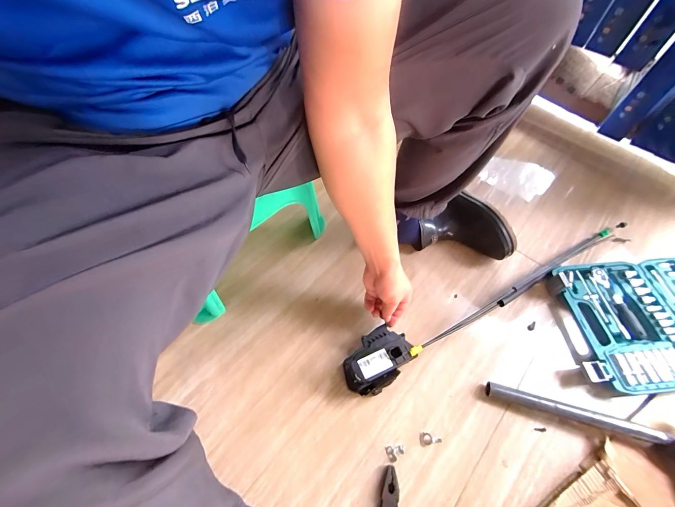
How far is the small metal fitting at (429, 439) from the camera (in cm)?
50.3
